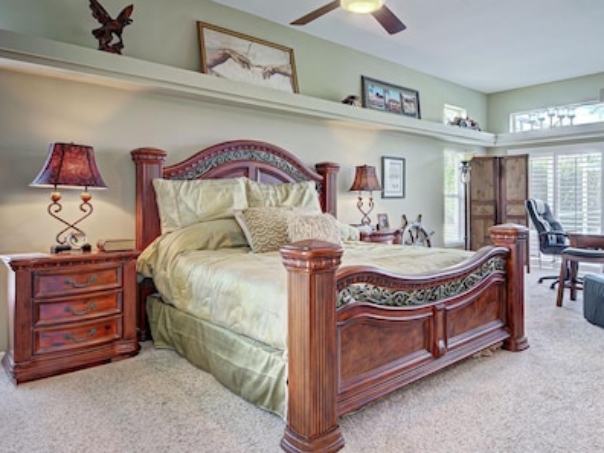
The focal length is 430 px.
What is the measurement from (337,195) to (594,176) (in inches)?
169

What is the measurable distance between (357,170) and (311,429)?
12.1ft

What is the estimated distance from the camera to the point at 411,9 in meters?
4.14

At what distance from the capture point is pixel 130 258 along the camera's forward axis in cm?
334

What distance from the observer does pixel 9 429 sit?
2426mm

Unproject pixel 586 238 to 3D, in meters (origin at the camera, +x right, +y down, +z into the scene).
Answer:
(3.04, 0.13, 4.30)

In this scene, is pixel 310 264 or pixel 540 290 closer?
pixel 310 264

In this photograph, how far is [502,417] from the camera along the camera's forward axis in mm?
2255

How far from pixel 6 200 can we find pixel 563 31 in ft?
18.5

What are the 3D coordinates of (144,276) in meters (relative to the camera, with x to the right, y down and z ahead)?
(-1.27, 0.40, 3.75)

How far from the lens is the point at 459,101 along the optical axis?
6.96 m

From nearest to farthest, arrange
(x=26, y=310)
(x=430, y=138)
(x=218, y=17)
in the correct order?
(x=26, y=310), (x=218, y=17), (x=430, y=138)

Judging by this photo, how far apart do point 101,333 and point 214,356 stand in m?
0.96

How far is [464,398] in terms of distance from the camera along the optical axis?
2.47m

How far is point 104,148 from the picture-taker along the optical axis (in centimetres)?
373

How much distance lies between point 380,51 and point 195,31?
2.43 m

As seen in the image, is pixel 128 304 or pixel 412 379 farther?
pixel 128 304

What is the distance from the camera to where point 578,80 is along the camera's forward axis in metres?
6.34

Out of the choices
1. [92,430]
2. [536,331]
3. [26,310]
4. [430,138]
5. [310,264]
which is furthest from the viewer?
[430,138]

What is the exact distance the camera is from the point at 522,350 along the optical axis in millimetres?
3171

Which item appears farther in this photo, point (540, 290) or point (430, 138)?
point (430, 138)

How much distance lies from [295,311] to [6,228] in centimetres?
252

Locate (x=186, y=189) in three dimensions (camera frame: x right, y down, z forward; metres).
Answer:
(-0.98, -0.33, 3.88)
